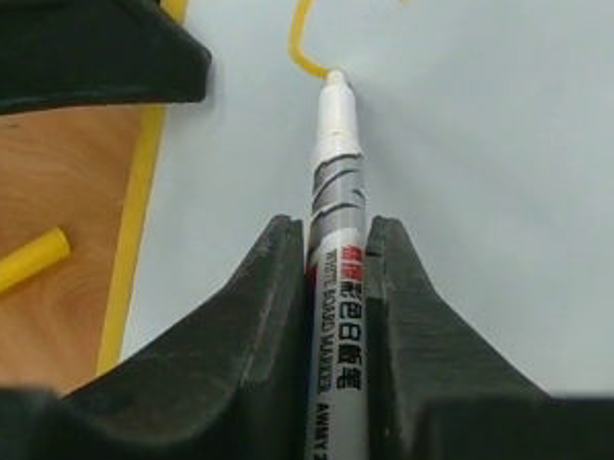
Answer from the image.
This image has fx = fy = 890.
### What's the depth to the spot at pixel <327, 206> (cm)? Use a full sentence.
From the viewpoint of this photo, the spot at pixel <327, 206> is 14.8 centimeters away.

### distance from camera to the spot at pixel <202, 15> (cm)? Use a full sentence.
In this image, the depth of the spot at pixel <202, 15> is roughly 18.9 centimeters.

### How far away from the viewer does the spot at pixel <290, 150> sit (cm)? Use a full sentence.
The distance from the camera to the spot at pixel <290, 150> is 20.1 centimeters.

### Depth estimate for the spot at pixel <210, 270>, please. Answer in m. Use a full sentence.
The spot at pixel <210, 270> appears at a camera distance of 0.226 meters.

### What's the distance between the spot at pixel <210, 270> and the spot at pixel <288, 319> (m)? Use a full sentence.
The vector from the spot at pixel <210, 270> to the spot at pixel <288, 319> has a length of 0.125 meters.

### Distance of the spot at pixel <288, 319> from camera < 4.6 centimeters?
No

